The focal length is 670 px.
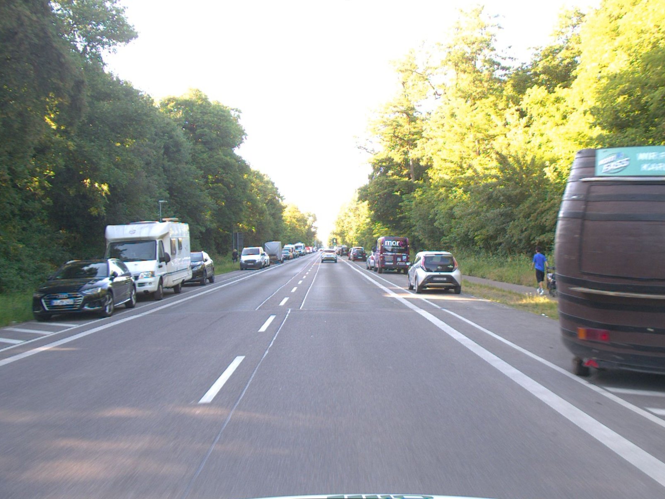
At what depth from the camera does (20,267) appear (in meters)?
28.1

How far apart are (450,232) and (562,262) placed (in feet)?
143

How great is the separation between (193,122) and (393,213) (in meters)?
24.6

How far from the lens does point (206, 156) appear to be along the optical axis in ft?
237

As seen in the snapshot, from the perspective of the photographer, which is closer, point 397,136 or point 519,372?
point 519,372

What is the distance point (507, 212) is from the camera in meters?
35.2

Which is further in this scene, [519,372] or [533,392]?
[519,372]

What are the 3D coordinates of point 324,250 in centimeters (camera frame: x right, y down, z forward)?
(-88, 5, 7677)

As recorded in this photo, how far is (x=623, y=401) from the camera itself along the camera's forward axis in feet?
22.5

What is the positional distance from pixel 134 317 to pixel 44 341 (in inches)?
173

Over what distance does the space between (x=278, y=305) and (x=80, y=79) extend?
920 cm

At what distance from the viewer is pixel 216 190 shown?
73.1 meters

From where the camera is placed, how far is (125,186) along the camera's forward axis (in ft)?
115

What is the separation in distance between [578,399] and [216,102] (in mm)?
74199

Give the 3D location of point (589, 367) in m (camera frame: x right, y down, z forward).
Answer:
(3.05, 1.33, 7.89)

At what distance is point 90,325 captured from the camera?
50.3 ft

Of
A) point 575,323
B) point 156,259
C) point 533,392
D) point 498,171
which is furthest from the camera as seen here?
point 498,171

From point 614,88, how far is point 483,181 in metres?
17.8

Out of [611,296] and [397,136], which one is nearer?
[611,296]

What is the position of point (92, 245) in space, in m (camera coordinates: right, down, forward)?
(-14.07, -0.25, 39.70)

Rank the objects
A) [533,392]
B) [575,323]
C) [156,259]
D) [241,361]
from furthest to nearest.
[156,259] > [241,361] > [575,323] > [533,392]

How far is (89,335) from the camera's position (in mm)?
13180

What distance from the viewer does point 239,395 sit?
23.2 feet
